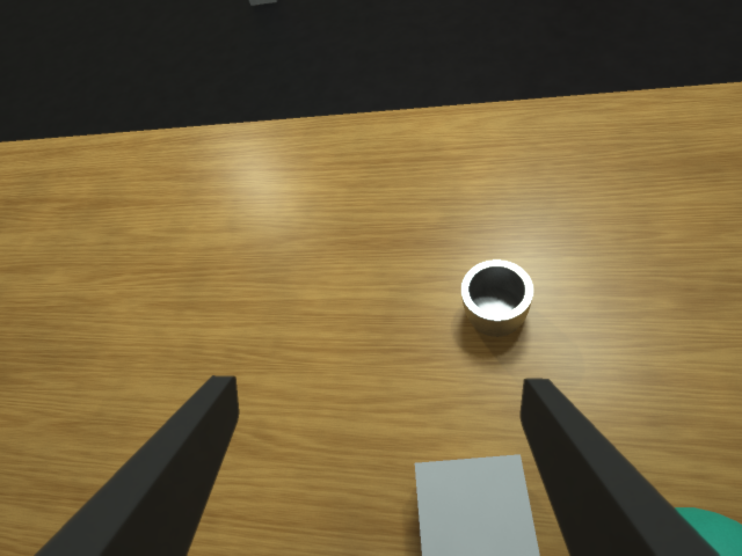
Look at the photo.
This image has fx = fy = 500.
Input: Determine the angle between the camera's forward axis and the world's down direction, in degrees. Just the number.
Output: 34
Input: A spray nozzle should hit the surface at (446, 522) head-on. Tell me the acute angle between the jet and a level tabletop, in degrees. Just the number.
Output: 90
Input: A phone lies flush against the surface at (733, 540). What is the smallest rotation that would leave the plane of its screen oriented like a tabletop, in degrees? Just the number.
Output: 36
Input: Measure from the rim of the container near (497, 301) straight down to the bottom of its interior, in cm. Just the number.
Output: 2.2
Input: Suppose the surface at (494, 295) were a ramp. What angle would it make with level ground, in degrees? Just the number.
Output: 0
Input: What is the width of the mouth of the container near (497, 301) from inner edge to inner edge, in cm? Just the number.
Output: 3.0
